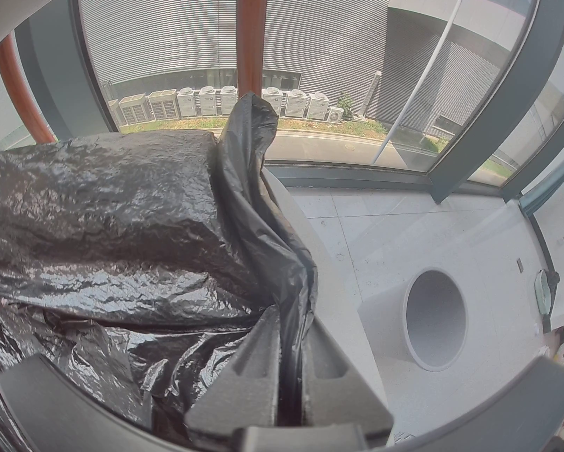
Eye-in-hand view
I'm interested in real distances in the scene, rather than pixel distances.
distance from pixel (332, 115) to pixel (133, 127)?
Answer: 677 mm
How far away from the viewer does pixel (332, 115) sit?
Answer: 543 mm
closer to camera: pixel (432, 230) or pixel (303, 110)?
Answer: pixel (303, 110)
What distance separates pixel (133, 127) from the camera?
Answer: 449 mm
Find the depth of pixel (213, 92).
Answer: 425 mm
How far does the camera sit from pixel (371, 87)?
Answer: 452 mm
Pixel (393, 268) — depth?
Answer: 592 mm
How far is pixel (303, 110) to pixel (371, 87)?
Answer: 235 mm
